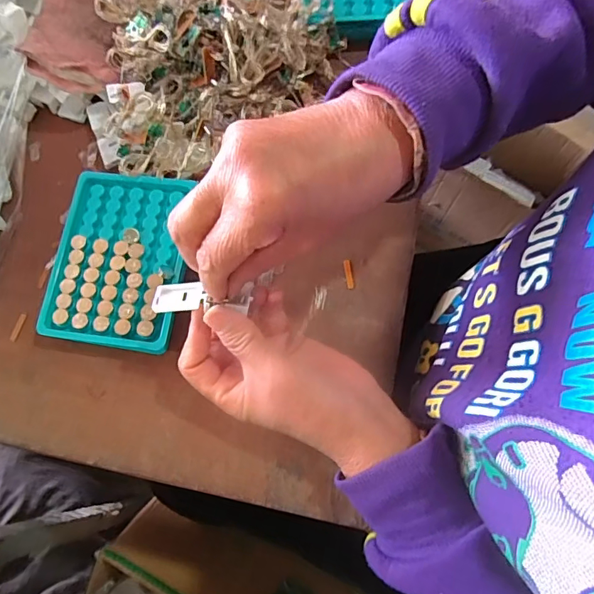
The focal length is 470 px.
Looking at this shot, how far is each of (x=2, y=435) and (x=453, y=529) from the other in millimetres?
300

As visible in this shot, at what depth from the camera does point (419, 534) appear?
0.812 feet

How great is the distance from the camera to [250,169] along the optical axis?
0.200 m

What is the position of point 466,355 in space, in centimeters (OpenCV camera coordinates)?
(9.9, 3.6, 28.7)

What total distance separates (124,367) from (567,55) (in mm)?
304

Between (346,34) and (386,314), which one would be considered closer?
(386,314)

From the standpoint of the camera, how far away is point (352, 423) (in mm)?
256

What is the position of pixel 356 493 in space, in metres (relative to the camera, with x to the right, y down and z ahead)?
(0.033, 0.112, 0.259)

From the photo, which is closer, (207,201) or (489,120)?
(207,201)

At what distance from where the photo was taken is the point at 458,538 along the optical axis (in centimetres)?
24.1

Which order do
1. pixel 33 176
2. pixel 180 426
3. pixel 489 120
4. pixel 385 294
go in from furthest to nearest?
pixel 33 176 → pixel 385 294 → pixel 180 426 → pixel 489 120

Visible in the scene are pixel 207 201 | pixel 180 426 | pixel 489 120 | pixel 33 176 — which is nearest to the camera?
pixel 207 201

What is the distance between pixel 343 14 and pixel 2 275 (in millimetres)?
336

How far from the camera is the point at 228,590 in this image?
491 mm

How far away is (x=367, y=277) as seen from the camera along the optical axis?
34.4 cm

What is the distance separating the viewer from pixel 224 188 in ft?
0.683

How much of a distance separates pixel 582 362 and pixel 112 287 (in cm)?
27.6

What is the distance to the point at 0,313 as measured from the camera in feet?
1.103

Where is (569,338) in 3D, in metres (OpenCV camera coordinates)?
(0.118, 0.020, 0.219)

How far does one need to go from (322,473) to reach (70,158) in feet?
1.057

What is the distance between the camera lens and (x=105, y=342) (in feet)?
1.022

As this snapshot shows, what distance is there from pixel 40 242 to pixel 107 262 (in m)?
0.076

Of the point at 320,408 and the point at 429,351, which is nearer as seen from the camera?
the point at 320,408
